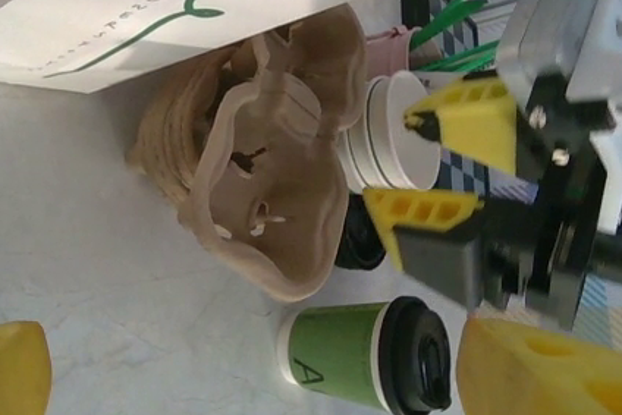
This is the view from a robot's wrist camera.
Operator: Which side of the photo is the black lid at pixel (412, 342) on, right or left?
A: left
B: right
Robot: B
Operator: A crop window starts centred on the image; to bring it closer to the black lid, should it slide right or left?
A: left
B: right
Robot: B
